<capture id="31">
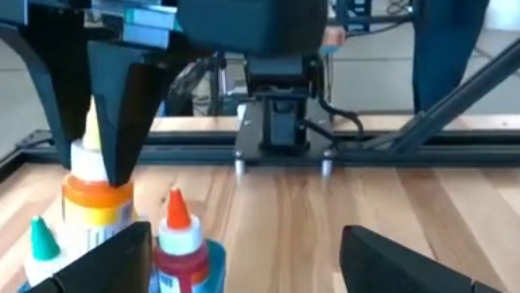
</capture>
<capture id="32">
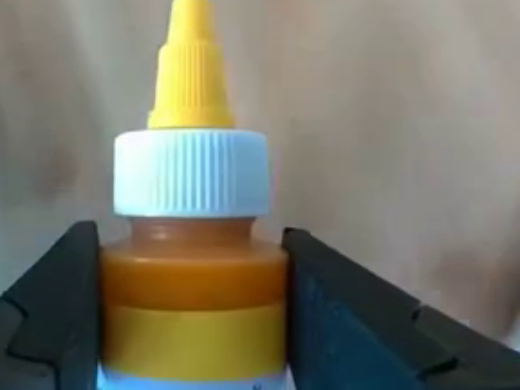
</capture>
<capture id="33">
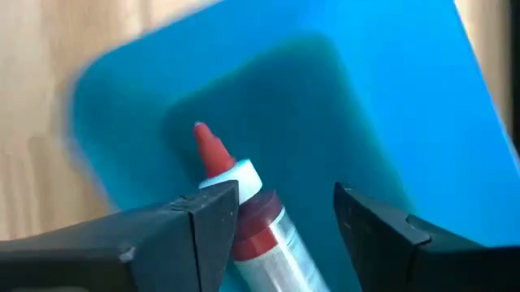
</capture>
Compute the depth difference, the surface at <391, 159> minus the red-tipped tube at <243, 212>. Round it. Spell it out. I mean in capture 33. Four centimetres.
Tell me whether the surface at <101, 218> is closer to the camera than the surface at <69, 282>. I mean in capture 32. No.
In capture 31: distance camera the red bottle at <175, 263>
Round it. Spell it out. Twenty-seven centimetres.
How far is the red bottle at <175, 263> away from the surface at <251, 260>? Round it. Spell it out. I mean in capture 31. Thirteen centimetres.
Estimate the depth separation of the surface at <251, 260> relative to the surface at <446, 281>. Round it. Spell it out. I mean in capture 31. Thirty-one centimetres.
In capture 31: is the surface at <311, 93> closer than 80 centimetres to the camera Yes.
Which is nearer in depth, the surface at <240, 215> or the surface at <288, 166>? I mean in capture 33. The surface at <240, 215>.
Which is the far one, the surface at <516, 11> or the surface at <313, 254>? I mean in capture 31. The surface at <516, 11>.
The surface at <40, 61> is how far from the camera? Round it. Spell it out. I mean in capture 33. Twelve centimetres.
